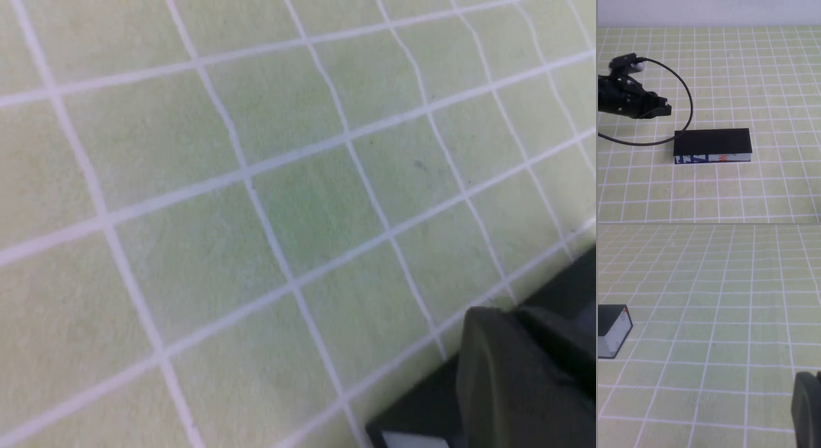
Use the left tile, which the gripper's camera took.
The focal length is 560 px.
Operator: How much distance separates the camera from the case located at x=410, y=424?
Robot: approx. 6.9 in
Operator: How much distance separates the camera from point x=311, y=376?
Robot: approx. 7.0 in
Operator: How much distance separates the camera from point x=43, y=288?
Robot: approx. 5.9 in
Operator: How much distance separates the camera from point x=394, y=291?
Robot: approx. 8.0 in
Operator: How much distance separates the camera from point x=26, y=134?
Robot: approx. 6.3 in
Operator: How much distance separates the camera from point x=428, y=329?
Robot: approx. 8.1 in
